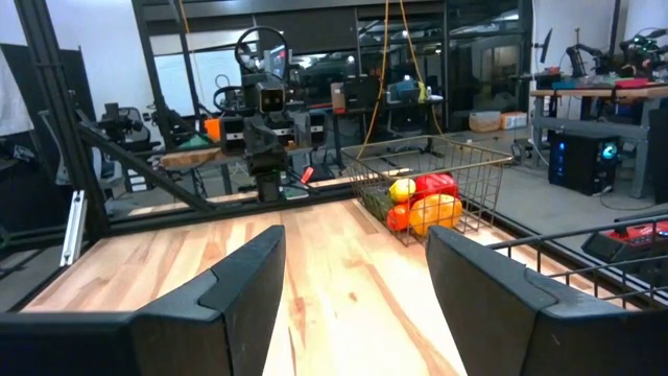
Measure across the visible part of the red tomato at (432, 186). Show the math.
Physical size ≈ 7.4 cm
Endpoints: (416, 188), (457, 184)
Size in pixels = √((457 - 416)² + (188 - 184)²) = 41 px
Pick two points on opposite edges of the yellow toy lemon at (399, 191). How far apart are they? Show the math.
Physical size ≈ 5.3 cm
Endpoints: (392, 199), (412, 179)
Size in pixels = √((412 - 392)² + (199 - 179)²) = 28 px
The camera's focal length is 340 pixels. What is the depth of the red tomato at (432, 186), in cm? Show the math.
Distance = focal length · physical size / size in pixels = 340 · 7.4 / 41 = 61.4 cm
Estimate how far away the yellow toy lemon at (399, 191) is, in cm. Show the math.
Distance = focal length · physical size / size in pixels = 340 · 5.3 / 28 = 64.4 cm
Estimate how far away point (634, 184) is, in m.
2.73
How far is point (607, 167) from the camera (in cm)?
280.2
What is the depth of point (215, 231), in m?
0.68
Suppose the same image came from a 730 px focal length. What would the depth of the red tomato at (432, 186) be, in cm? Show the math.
Distance = focal length · physical size / size in pixels = 730 · 7.4 / 41 = 131.8 cm
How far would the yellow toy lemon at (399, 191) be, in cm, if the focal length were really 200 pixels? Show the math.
Distance = focal length · physical size / size in pixels = 200 · 5.3 / 28 = 37.9 cm
